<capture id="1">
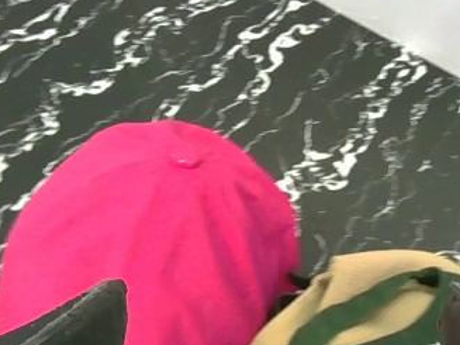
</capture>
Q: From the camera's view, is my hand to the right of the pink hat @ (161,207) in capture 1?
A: Yes
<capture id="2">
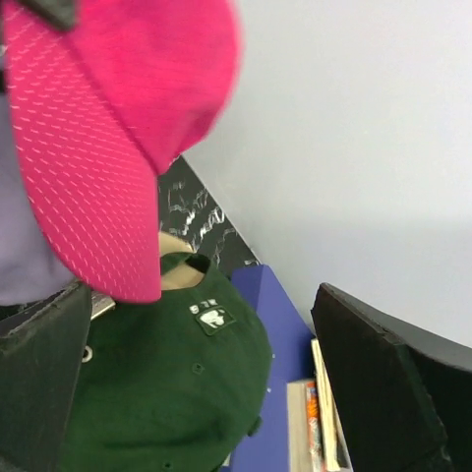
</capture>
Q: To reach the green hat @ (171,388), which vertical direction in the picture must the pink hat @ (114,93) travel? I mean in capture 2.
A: Down
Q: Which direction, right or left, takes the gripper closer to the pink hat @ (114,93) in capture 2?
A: Left
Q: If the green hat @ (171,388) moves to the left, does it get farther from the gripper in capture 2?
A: Yes
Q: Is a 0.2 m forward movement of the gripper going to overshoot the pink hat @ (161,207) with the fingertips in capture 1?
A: Yes
